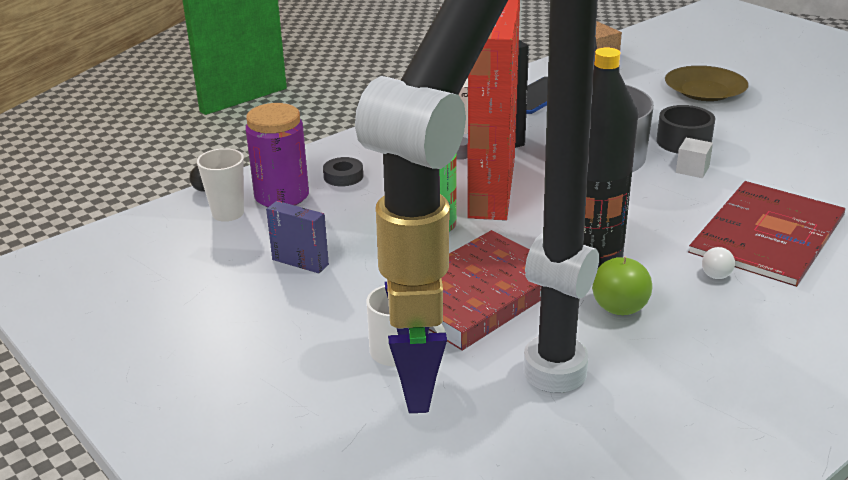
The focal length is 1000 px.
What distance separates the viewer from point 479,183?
1.455 metres

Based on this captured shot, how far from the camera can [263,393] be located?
1.165 m

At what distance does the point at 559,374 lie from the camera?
3.729 ft

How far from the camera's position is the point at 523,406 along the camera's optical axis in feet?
3.733

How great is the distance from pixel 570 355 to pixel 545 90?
2.700 ft

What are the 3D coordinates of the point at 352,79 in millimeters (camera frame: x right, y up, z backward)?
(-286, 643, -3992)

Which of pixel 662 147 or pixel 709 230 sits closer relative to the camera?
pixel 709 230

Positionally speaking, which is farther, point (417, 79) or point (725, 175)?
point (725, 175)

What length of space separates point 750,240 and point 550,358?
42.7 cm

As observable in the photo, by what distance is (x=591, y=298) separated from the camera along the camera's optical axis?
4.306 feet

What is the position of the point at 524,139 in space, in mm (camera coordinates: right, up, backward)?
(170, 170, -1681)

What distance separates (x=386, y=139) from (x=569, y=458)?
0.492 metres

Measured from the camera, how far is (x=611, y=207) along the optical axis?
128.3 cm

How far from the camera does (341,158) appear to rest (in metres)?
1.620

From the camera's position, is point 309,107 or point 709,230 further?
point 309,107

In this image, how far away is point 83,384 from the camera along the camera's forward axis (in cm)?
118.5

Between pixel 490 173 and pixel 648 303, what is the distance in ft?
0.991

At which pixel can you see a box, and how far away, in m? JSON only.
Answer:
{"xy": [493, 119], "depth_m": 1.397}

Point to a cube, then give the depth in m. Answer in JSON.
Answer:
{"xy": [694, 157], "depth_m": 1.569}
